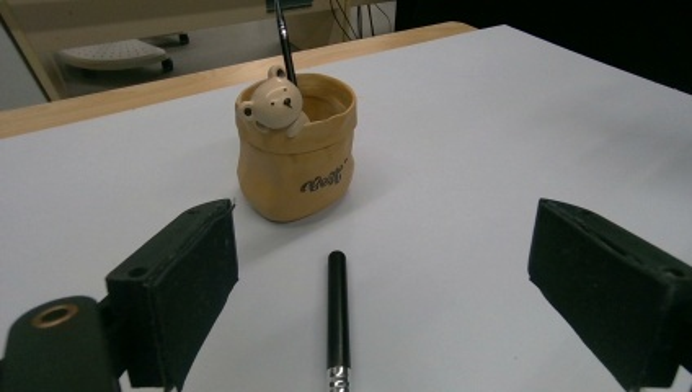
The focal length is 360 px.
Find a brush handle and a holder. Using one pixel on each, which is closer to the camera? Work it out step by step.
Brush handle: pixel (337, 314), depth ≈ 19.4 cm
Holder: pixel (297, 160), depth ≈ 21.8 cm
Comparison: 19.4 < 21.8
Closer: brush handle
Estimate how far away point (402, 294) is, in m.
0.217
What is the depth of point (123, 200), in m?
0.260
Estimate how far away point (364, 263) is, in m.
0.232
